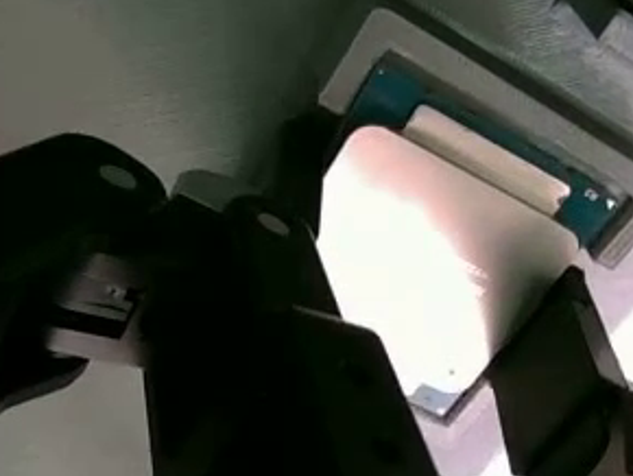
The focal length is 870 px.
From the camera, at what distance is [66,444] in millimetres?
188

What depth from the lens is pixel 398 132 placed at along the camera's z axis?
0.135 m

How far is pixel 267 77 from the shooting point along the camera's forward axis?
14.4cm

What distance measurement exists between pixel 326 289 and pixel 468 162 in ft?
0.125

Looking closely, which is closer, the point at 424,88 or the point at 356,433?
the point at 356,433

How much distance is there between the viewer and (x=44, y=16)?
5.55 inches

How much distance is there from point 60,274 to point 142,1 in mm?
54

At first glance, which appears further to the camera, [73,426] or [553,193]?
[73,426]

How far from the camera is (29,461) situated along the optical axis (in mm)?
192

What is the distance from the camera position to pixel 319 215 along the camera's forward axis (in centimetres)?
13.8

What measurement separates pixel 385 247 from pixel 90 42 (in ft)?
0.190

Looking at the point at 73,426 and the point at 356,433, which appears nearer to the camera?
the point at 356,433

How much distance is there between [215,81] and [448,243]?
4.7 cm

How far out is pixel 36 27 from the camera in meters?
0.142

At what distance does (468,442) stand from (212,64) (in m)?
0.093

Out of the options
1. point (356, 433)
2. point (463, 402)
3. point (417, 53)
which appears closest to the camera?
point (356, 433)

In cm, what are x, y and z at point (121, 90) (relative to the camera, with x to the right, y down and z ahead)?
(-3.2, -2.4, 14.7)

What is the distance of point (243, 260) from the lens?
0.110m

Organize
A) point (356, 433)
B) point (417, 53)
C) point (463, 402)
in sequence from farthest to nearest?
point (463, 402) → point (417, 53) → point (356, 433)

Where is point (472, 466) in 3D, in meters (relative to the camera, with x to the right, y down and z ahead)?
(0.034, 0.050, 0.185)

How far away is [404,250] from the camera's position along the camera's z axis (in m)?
0.142

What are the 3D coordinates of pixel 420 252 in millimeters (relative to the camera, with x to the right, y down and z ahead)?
(17, 2, 142)
